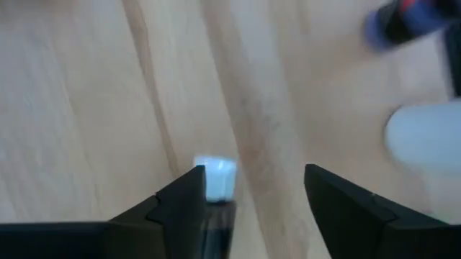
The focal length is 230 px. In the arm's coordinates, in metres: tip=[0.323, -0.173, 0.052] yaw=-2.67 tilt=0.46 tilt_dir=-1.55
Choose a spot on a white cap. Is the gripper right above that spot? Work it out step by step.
White cap: pixel (215, 177)
Going straight down, the gripper lands at: (231, 163)
Error right in the picture ≈ -0.012 m
Error up in the picture ≈ -0.008 m
Picture right, in the arm's axes = (cos(yaw), sin(yaw)) = (cos(-2.67), sin(-2.67)) = (-0.891, -0.454)
Picture up, in the arm's axes = (-sin(yaw), cos(yaw)) = (0.454, -0.891)
Move = error right · picture right + error up · picture up = -0.012 · (-0.891, -0.454) + (-0.008) · (0.454, -0.891) = (0.007, 0.013) m
New position = tip + move = (0.323, -0.173) + (0.007, 0.013) = (0.330, -0.160) m
Distance to move = √(0.007² + 0.013²) = 0.015 m
Lined up (within 0.02 m)? 0.015 < 0.02, so yes
